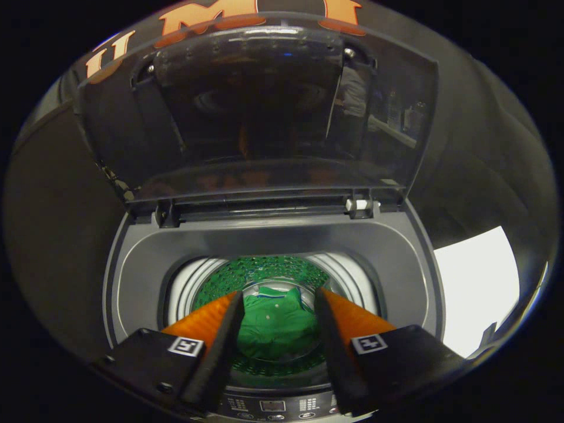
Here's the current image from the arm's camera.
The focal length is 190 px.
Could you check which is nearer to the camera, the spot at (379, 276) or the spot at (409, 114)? spot at (409, 114)
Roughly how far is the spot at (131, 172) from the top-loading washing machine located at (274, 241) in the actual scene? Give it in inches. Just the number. 8.1
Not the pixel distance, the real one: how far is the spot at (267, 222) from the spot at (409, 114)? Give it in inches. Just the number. 8.3
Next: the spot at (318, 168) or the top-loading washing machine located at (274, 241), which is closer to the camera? spot at (318, 168)
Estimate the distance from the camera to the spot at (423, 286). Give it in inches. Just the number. 6.1
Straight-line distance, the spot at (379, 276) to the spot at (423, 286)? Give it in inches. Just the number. 2.9
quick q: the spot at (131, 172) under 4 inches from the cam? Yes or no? no
